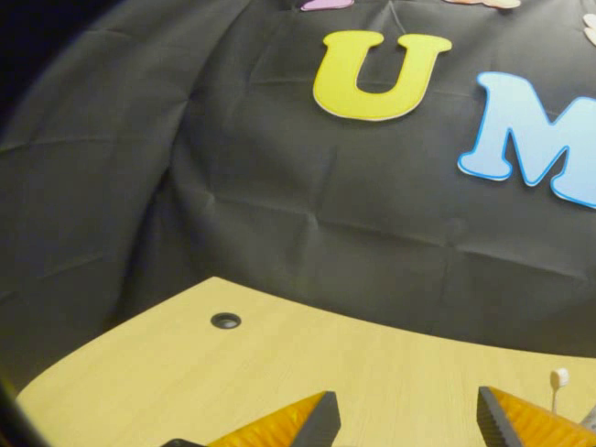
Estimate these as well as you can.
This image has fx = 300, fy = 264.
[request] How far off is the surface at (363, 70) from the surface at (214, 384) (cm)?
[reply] 86.3 cm.
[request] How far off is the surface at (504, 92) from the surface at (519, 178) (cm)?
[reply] 26.8 cm.
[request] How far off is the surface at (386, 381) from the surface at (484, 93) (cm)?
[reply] 78.2 cm.
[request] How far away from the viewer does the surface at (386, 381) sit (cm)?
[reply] 38.7 cm.
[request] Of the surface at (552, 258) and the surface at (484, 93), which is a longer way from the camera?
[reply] The surface at (484, 93).
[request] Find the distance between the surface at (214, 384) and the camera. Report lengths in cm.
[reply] 36.1 cm.
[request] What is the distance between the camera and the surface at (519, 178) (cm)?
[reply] 54.2 cm.
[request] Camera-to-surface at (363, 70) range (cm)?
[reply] 71.5 cm.
